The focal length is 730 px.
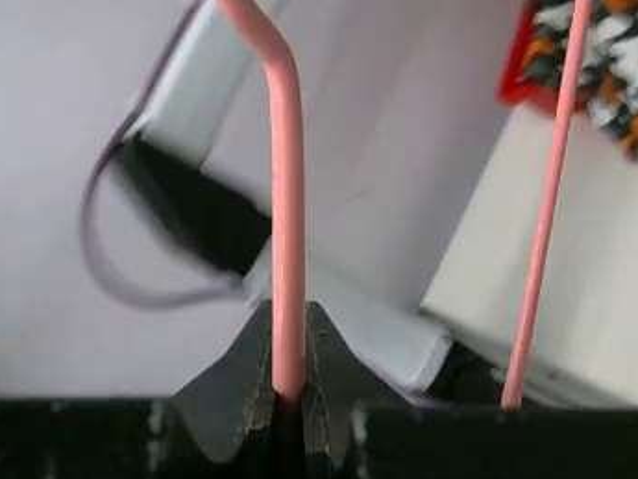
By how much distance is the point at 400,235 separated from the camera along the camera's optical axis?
969mm

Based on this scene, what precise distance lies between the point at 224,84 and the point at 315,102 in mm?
361

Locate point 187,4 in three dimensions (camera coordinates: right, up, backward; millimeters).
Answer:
(-147, 262, -784)

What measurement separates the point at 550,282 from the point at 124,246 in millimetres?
463

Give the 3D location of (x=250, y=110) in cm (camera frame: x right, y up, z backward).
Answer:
(-8.3, 15.7, -86.3)

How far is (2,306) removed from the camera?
764 mm

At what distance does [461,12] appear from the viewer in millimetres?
955

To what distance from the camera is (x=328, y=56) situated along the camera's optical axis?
2.917 ft

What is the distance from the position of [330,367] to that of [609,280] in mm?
671

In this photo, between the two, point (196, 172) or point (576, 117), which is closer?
point (196, 172)

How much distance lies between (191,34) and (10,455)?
52.7cm

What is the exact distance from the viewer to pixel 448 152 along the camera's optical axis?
38.48 inches

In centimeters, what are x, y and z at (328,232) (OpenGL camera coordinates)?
(1.1, 1.1, -92.7)

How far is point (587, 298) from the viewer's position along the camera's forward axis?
72.5cm

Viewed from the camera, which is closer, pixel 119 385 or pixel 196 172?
pixel 196 172

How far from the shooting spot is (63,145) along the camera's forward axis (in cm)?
75.9

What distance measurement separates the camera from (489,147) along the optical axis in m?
0.999

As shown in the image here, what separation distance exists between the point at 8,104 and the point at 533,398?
0.613m

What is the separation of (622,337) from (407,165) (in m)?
0.375

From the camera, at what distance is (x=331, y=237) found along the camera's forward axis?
930mm

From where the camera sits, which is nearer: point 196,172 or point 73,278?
point 196,172
